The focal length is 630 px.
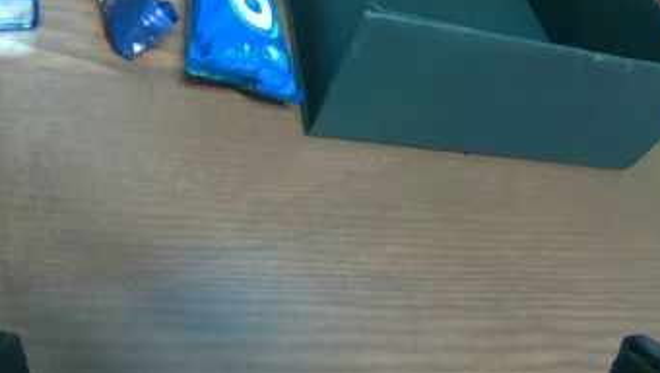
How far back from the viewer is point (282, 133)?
1.014ft

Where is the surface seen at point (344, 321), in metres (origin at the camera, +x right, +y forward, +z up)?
(0.006, 0.258, -0.054)

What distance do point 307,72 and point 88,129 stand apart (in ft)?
0.373

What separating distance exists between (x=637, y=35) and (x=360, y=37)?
0.204 metres

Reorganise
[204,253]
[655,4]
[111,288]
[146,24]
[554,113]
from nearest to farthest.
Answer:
1. [111,288]
2. [204,253]
3. [146,24]
4. [554,113]
5. [655,4]

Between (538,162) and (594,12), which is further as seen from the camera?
(594,12)

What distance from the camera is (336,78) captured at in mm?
280

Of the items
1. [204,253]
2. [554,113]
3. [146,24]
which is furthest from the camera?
[554,113]

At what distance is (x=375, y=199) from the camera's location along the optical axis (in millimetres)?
303

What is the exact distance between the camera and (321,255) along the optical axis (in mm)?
273

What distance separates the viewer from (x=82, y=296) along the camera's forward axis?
0.229 metres

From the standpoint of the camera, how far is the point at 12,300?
21.9cm

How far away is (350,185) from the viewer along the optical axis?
0.303 metres

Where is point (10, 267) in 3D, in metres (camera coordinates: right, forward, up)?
(-0.115, 0.226, -0.029)

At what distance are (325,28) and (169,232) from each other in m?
0.125

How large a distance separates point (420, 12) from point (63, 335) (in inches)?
11.70

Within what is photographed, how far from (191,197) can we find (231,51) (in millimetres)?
70

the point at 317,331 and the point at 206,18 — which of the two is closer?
the point at 317,331

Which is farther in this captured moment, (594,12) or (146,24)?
(594,12)

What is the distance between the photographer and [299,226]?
0.916 ft

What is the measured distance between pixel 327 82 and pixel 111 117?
0.099 metres

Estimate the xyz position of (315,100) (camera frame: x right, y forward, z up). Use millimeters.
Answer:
(-7, 306, 42)

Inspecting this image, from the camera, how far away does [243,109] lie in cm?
31.0
